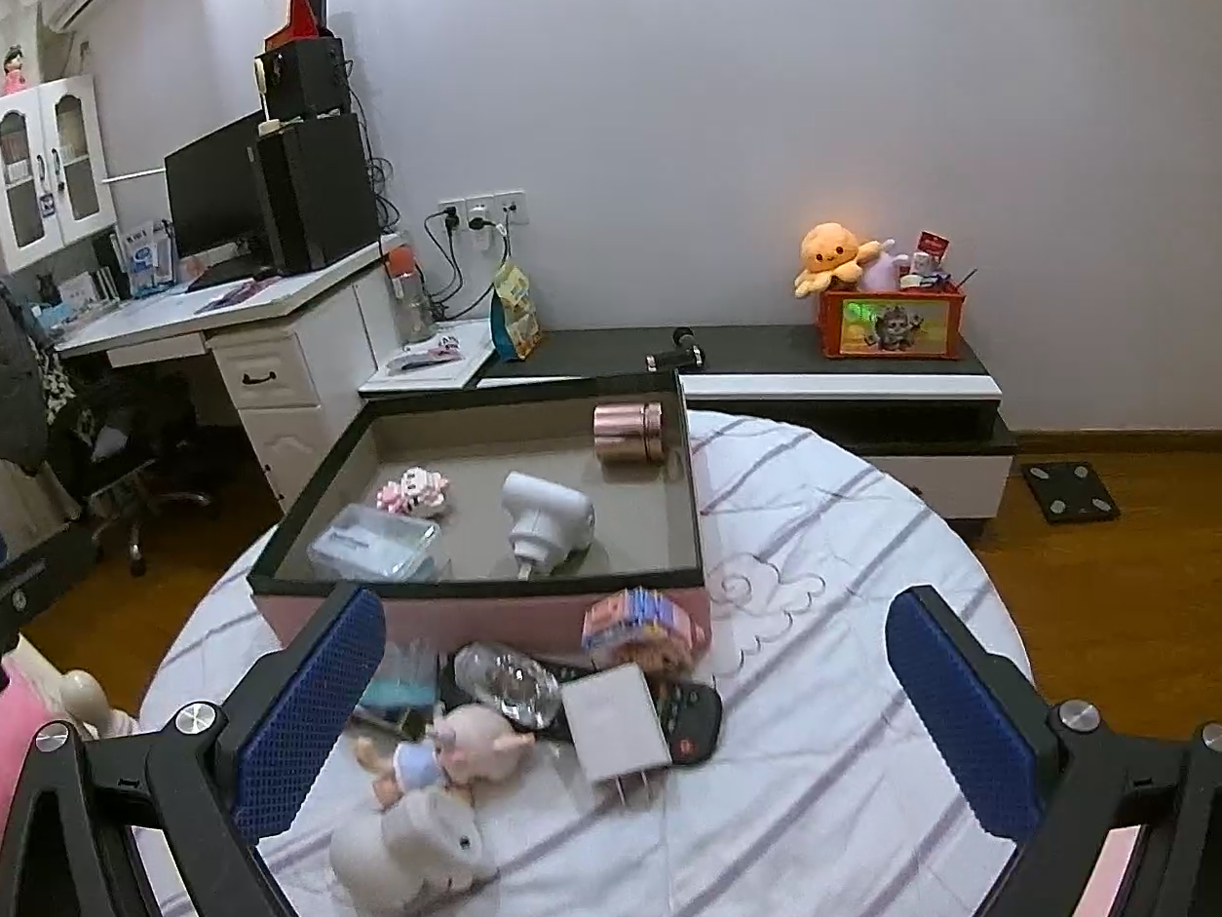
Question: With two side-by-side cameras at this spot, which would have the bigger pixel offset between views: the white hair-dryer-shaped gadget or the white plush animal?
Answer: the white plush animal

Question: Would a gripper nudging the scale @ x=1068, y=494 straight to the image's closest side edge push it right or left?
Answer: right

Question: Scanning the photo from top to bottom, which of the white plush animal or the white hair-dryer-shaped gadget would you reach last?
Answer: the white plush animal

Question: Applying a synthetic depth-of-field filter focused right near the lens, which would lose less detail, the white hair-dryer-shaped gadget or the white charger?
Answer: the white charger

